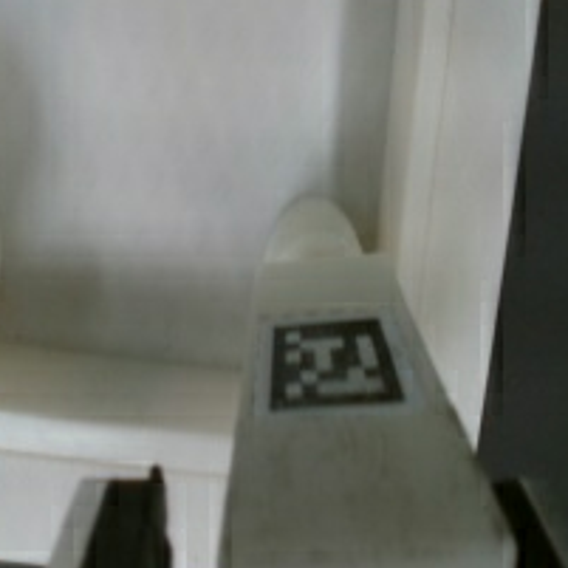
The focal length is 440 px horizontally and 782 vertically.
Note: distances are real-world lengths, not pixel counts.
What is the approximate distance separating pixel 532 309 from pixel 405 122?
0.067 metres

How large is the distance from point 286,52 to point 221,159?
0.087 feet

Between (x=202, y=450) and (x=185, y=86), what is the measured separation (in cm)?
6.0

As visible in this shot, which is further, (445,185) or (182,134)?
(182,134)

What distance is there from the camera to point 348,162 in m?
0.136

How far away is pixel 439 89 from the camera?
0.351 feet

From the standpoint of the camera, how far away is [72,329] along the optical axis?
14.5 cm

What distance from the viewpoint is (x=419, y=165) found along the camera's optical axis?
11.0 centimetres

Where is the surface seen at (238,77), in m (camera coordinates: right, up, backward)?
(-0.013, 0.034, -0.131)

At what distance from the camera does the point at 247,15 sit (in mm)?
128

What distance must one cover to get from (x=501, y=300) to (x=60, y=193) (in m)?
0.142

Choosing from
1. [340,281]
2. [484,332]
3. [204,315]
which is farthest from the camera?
[204,315]

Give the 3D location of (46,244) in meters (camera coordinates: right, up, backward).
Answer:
(-0.074, 0.007, -0.140)

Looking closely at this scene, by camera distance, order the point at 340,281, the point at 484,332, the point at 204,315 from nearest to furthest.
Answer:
1. the point at 340,281
2. the point at 484,332
3. the point at 204,315

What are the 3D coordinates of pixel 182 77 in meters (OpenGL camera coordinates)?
(-0.030, 0.034, -0.131)

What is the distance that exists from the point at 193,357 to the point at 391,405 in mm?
93

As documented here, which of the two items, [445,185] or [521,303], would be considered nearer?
[445,185]

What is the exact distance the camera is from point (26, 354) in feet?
0.466

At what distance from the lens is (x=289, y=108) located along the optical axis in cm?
13.3

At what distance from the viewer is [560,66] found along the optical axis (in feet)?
0.441

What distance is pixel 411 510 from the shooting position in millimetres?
54

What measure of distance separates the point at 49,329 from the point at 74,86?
0.046m

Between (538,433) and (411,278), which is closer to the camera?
(411,278)
